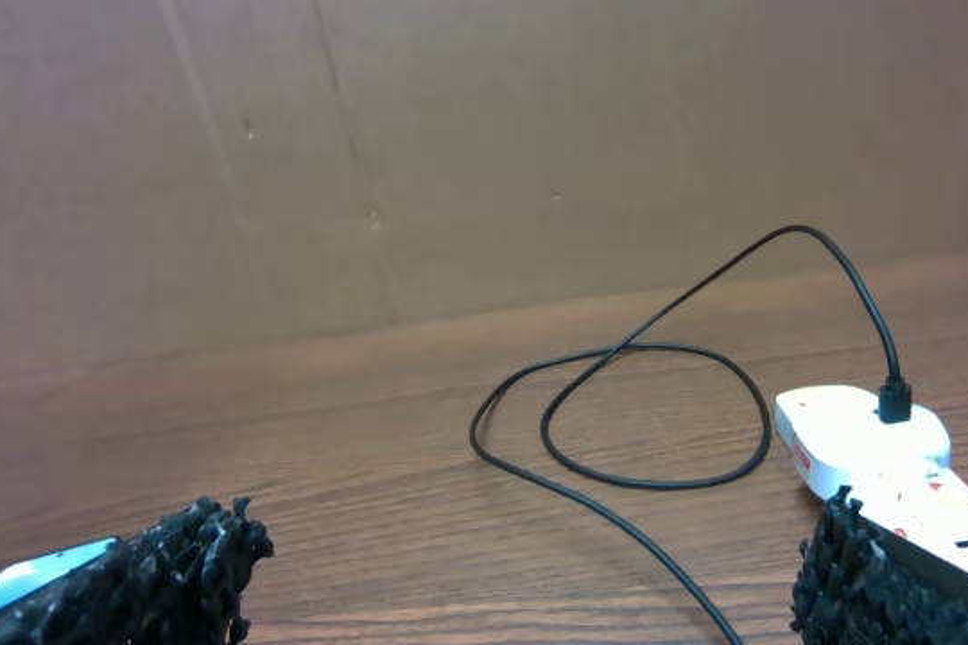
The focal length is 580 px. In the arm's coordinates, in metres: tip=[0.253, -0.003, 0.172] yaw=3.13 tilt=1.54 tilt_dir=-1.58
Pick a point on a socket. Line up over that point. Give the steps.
Socket: pixel (868, 447)
Going straight down, the gripper lands: below the image
Gap right in the image ~ 0.150 m
Gap up in the image ~ 0.162 m
Image right, in the arm's axes = (cos(yaw), sin(yaw)) = (cos(3.13), sin(3.13)) = (-1.000, 0.012)
Image up, in the arm's axes = (-sin(yaw), cos(yaw)) = (-0.012, -1.000)
Move = gap right * image right + gap up * image up = 0.150 * (-1.000, 0.012) + 0.162 * (-0.012, -1.000) = (-0.152, -0.160) m
Goal = tip + move = (0.253, -0.003) + (-0.152, -0.160) = (0.101, -0.163) m
Distance to move = sqrt((-0.152)**2 + (-0.160)**2) = 0.221 m
Already lined up (within 0.02 m)? 0.221 >= 0.02, so no
